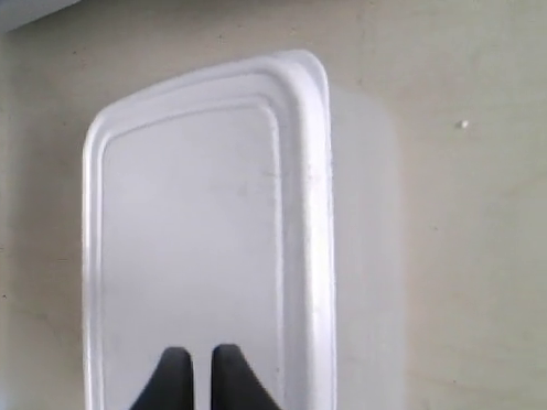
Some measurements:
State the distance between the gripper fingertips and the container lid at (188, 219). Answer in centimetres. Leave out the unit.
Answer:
9.7
